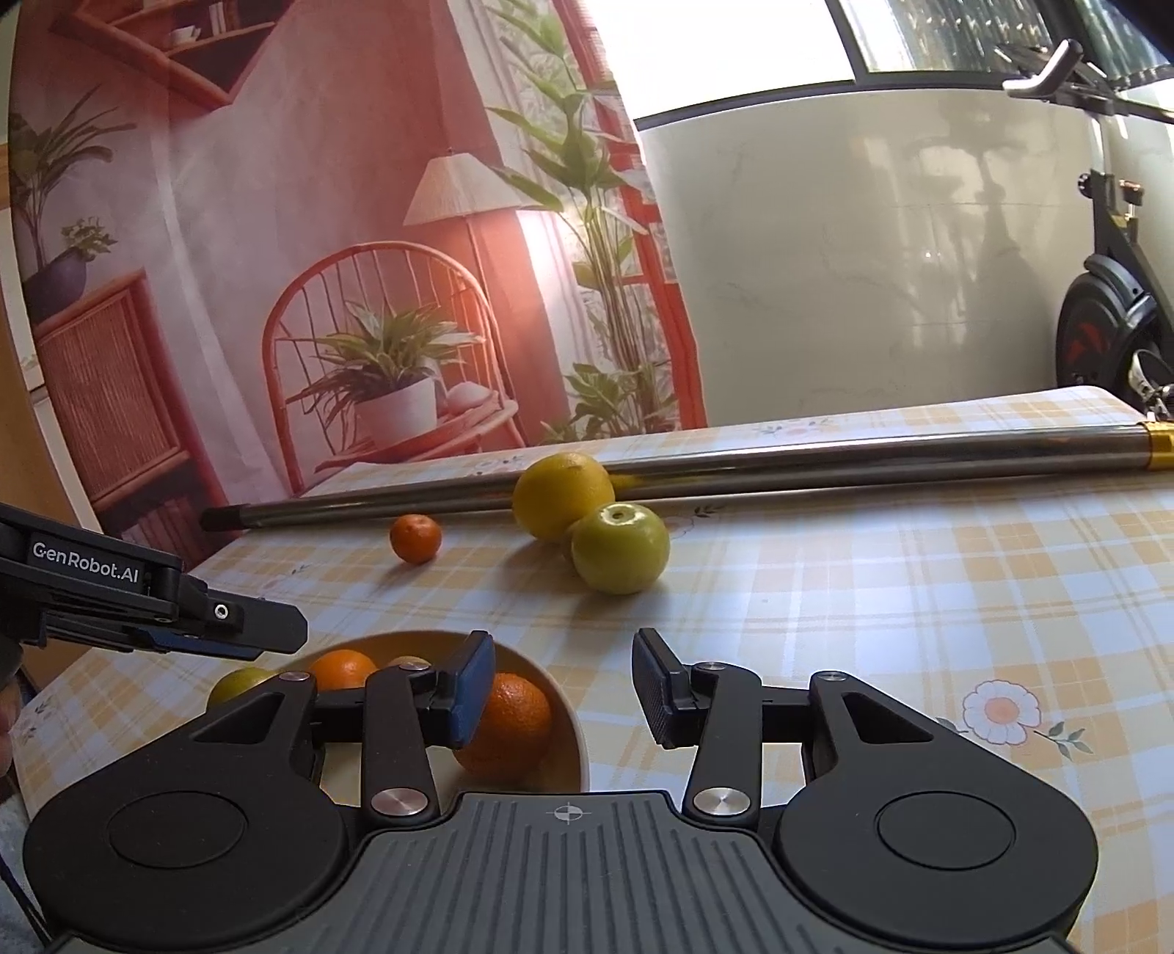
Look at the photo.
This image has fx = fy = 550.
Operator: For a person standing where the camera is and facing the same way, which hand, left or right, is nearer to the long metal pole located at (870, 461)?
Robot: Right
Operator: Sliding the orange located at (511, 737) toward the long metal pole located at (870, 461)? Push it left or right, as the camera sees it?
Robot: Right
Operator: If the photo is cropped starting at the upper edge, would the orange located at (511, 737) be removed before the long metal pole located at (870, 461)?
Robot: No
